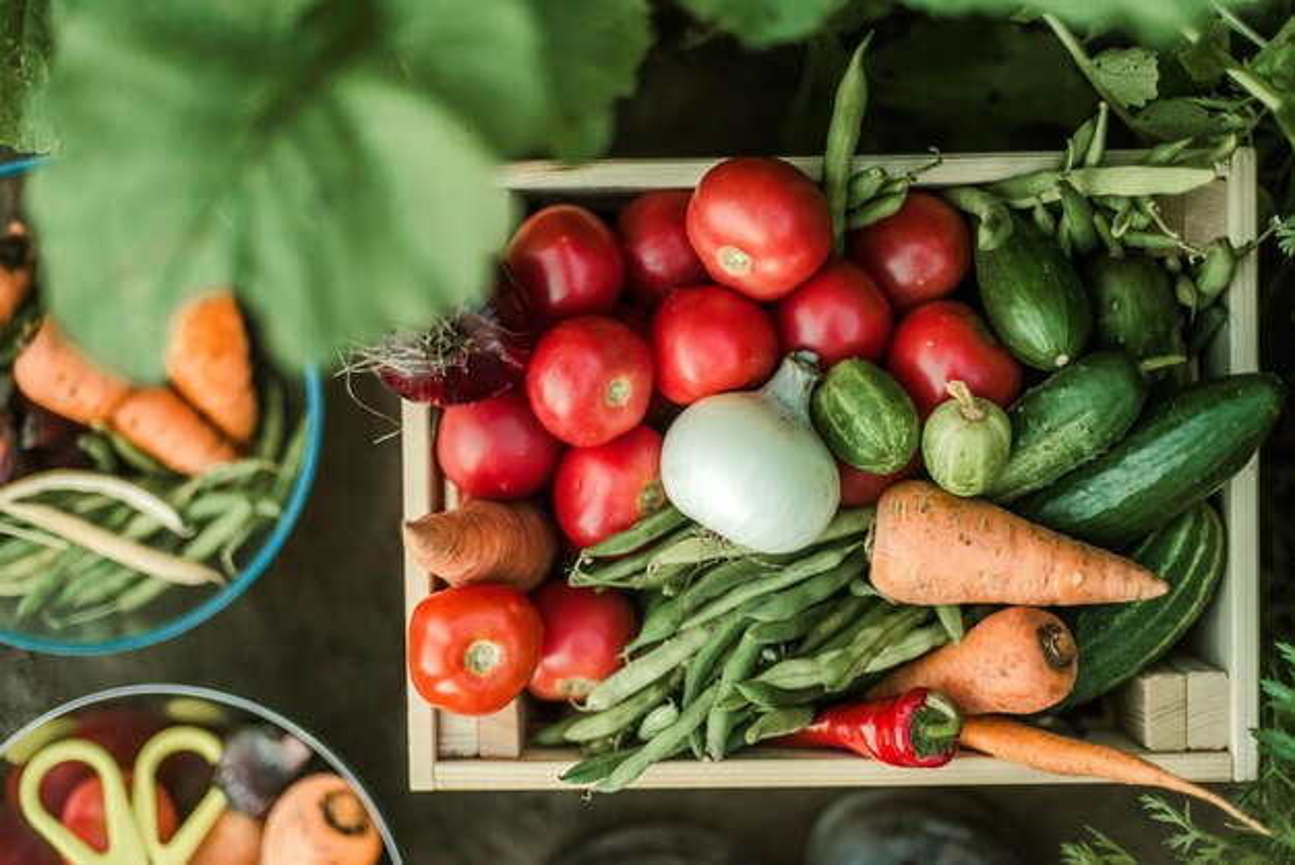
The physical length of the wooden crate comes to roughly 0.465 m.
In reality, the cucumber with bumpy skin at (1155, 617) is 0.048 m wide.
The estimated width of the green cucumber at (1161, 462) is 0.049 m.
